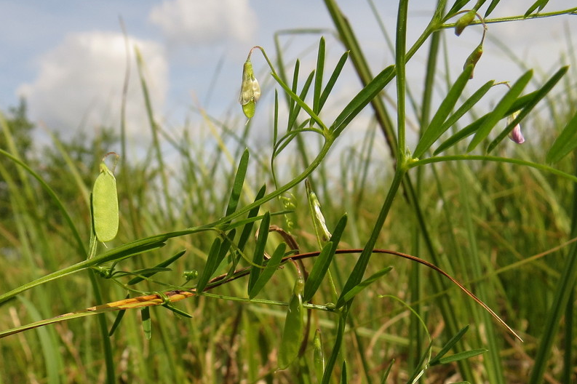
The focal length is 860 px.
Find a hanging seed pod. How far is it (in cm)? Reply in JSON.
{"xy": [105, 206], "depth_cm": 14.2}
